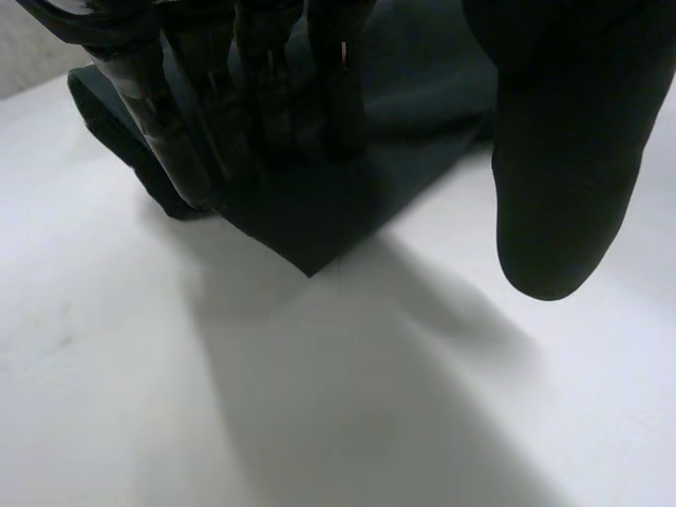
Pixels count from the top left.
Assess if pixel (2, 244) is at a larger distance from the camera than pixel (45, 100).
nope
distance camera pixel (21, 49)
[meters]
0.571
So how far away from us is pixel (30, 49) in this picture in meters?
0.574
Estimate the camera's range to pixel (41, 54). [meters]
0.583
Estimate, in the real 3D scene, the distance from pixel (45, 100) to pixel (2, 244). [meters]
0.332
